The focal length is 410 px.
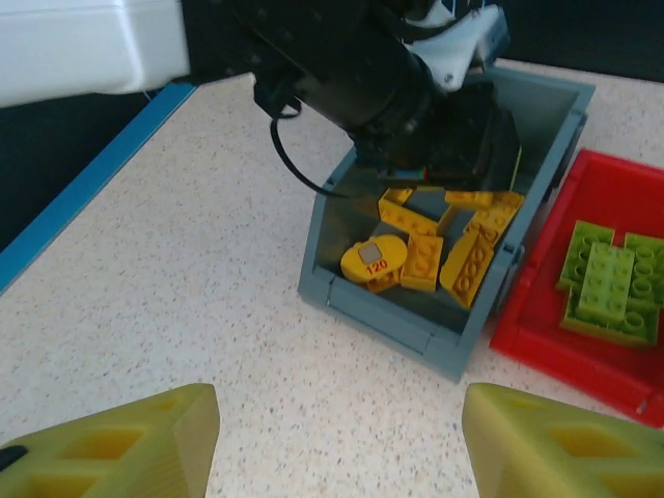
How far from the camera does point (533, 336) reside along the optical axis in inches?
11.94

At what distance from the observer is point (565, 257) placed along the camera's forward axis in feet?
1.21

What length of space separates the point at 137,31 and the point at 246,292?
325mm

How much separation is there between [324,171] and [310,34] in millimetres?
338

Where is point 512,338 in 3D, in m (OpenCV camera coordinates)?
(0.136, 0.065, 0.309)

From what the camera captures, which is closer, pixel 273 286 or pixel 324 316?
pixel 324 316

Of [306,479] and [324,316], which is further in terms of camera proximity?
[324,316]

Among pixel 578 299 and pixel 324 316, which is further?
pixel 324 316

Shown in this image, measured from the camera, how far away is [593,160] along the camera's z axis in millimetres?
330

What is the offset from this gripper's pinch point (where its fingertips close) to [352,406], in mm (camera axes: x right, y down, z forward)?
(15, 96, 254)

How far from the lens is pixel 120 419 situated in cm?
7.2

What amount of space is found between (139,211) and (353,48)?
0.42 meters

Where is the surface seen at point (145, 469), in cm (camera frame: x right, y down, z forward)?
(-2.8, 3.2, 6.0)

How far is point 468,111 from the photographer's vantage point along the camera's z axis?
249 millimetres

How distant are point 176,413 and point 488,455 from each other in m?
0.06

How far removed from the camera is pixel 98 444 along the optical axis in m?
0.07

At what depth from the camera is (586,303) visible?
316mm

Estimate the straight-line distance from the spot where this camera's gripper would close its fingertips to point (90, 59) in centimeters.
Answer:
12.0

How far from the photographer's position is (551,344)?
0.30 meters

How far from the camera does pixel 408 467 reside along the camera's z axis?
0.32 m

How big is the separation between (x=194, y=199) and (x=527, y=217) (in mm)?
387

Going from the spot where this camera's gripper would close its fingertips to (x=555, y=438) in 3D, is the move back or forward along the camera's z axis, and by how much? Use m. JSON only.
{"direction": "back", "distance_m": 0.024}

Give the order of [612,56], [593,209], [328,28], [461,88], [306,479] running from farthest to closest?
[612,56], [593,209], [306,479], [461,88], [328,28]

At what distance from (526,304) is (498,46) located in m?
0.21

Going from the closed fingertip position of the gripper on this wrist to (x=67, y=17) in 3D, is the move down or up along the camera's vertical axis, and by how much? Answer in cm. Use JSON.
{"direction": "up", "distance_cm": 9.9}

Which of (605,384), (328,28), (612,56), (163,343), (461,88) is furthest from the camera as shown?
(612,56)

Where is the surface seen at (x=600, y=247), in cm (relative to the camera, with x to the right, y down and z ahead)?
(22.3, -0.5, 33.6)
